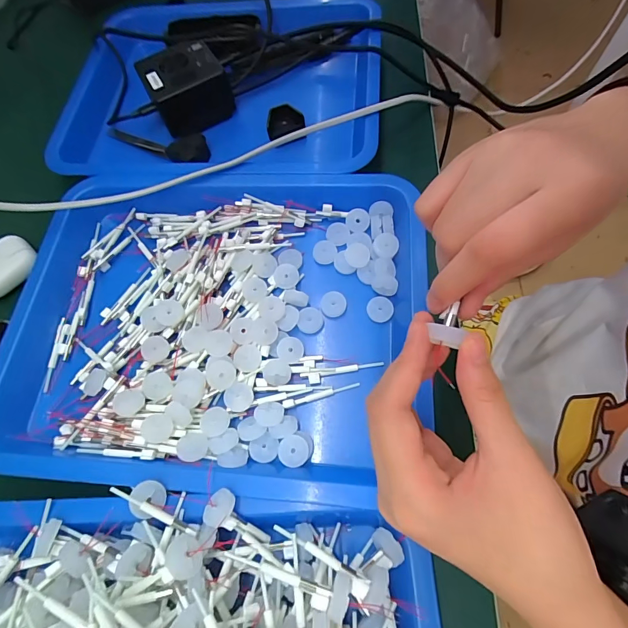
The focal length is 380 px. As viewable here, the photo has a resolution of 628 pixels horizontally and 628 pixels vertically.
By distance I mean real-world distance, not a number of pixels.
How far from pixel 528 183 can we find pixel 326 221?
21.3 centimetres

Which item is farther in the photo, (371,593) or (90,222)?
(90,222)

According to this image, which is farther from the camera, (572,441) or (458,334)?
(572,441)

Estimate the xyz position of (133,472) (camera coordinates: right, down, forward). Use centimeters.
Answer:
(-12.0, 10.5, 25.0)

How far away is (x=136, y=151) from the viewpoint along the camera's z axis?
1.310 ft

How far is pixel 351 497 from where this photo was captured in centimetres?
23.2

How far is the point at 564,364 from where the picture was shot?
14.52 inches

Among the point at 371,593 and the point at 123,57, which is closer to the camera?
the point at 371,593

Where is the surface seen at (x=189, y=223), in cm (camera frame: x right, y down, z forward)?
(-11.7, -8.5, 35.3)

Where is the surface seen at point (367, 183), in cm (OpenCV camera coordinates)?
(4.6, -11.3, 32.7)

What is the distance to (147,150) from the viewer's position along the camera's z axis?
1.304ft

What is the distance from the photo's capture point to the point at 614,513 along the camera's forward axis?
0.676 ft

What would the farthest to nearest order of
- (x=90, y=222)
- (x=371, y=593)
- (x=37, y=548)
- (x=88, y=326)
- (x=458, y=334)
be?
(x=90, y=222), (x=88, y=326), (x=37, y=548), (x=371, y=593), (x=458, y=334)

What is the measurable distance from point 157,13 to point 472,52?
4.182ft

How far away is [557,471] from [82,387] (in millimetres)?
419

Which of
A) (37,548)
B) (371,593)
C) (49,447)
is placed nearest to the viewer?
(371,593)

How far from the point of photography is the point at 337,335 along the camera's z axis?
12.07 inches

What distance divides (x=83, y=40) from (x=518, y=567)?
2.178ft

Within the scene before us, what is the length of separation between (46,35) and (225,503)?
0.576 meters

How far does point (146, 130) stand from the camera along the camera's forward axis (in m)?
0.404

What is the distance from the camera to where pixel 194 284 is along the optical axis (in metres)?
0.308

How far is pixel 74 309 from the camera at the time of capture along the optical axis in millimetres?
330

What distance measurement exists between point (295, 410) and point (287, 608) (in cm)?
11.7
